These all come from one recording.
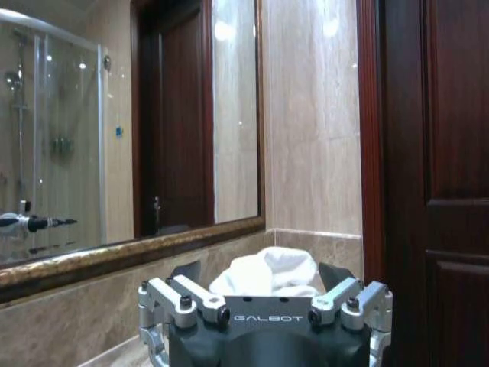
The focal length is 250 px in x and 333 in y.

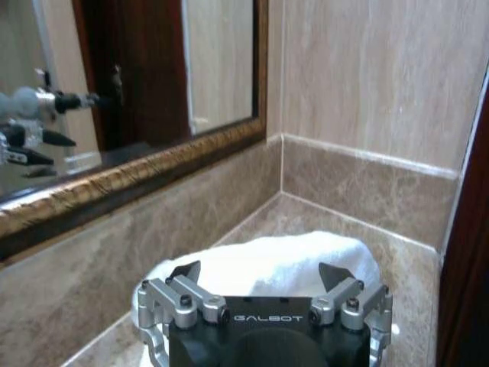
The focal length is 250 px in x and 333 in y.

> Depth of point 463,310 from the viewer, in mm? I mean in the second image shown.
Around 480 millimetres
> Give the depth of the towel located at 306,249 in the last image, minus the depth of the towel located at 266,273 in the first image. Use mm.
-399 millimetres
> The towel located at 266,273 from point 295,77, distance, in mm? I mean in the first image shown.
Around 697 millimetres
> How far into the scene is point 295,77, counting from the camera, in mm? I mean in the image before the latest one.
Around 1090 millimetres
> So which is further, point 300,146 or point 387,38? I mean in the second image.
Point 300,146
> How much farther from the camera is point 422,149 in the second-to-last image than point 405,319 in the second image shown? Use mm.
526 millimetres
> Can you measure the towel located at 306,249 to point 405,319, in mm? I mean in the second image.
Around 220 millimetres
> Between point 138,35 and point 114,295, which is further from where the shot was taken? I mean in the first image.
Point 138,35
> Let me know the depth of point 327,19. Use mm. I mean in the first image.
Around 1016 millimetres
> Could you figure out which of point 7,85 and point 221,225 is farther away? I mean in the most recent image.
Point 7,85
